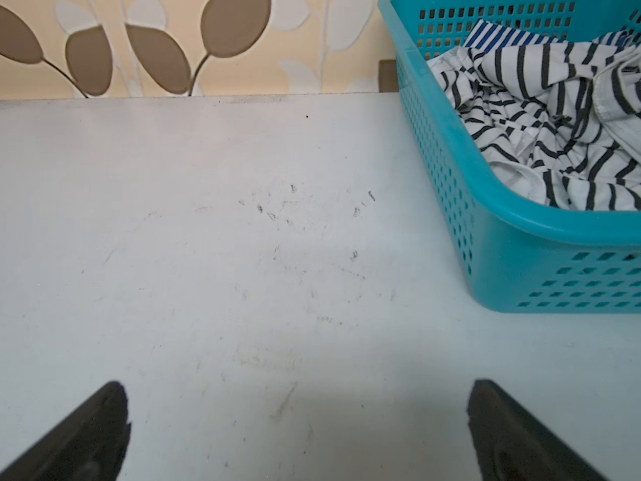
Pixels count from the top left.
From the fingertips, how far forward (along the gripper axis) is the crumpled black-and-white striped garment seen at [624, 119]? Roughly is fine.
Close to 8 inches.
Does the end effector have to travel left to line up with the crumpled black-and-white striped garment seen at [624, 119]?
No.
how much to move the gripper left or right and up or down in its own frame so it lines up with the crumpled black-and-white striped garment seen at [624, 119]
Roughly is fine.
Shift 10 inches to the right and 1 inch up.
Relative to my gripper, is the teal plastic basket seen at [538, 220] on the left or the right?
The answer is right.
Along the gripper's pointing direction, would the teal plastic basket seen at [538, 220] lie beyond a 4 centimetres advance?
Yes.
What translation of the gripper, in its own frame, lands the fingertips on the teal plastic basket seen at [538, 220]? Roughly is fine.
In the gripper frame, the offset from the fingertips to the teal plastic basket seen at [538, 220] is 4 inches to the right, 1 inch up and 2 inches forward.
